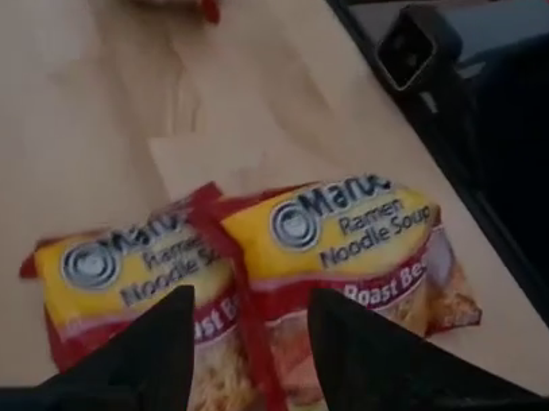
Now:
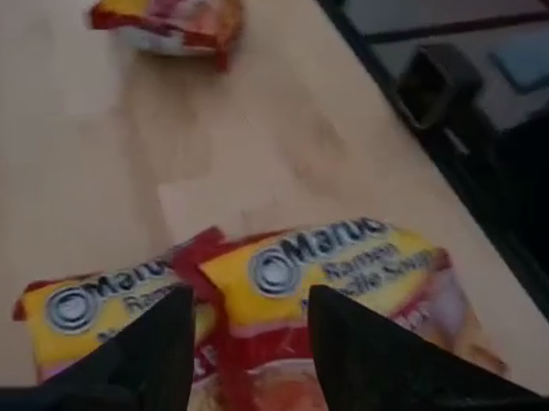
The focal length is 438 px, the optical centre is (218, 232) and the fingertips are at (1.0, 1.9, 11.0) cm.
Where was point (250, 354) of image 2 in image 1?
[269, 307]
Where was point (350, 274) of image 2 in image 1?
[362, 228]
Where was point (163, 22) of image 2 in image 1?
out of view
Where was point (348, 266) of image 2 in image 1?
[361, 220]
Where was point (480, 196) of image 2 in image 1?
[453, 157]
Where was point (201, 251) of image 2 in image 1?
[215, 206]
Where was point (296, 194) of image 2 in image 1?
[290, 151]
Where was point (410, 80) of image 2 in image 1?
[393, 41]
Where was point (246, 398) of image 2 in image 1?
[265, 349]
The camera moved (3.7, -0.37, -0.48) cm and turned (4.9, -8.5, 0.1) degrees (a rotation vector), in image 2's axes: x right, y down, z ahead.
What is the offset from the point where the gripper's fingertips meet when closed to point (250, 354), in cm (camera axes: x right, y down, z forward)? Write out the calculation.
Match in image 1: (269, 307)
Lens distortion: small
Without the rotation = (269, 307) rotated by (-4.9, 8.5, -0.1) degrees = (338, 349)
Shift in x = 338 - 250 = 88 px
Pixels from centre = 338 - 218 = 120 px
Depth = (focal length * move right - pixels from centre * move ahead) / shift = (438 * 3.7 - 120 * (-0.48)) / 88 = (1620.6 - (-57.6)) / 88 = 1678.2 / 88 = 19.1 cm
Right of the camera = (x - centre x) * depth / focal length = (250 - 218) * 19.1 / 438 = 1.4 cm
Down from the camera = (y - centre y) * depth / focal length = (354 - 232) * 19.1 / 438 = 5.3 cm
From the fingertips = (right, down, depth) - fingertips = (1.4, 5.3, 19.1) - (1.0, 1.9, 11.0) = (0.4, 3.4, 8.1) cm
Between the fingers? no
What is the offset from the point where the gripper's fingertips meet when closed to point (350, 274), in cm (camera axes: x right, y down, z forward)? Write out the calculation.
Match in image 1: (362, 228)
Lens distortion: small
Without the rotation = (362, 228) rotated by (-4.9, 8.5, -0.1) degrees = (439, 266)
Shift in x = 439 - 350 = 89 px
Pixels from centre = 439 - 218 = 221 px
Depth = (focal length * move right - pixels from centre * move ahead) / shift = (438 * 3.7 - 221 * (-0.48)) / 89 = (1620.6 - (-106.08)) / 89 = 1726.68 / 89 = 19.4 cm
Right of the camera = (x - centre x) * depth / focal length = (350 - 218) * 19.4 / 438 = 5.8 cm
Down from the camera = (y - centre y) * depth / focal length = (274 - 232) * 19.4 / 438 = 1.9 cm
From the fingertips = (right, down, depth) - fingertips = (5.8, 1.9, 19.4) - (1.0, 1.9, 11.0) = (4.8, 0.0, 8.4) cm
Between the fingers? no
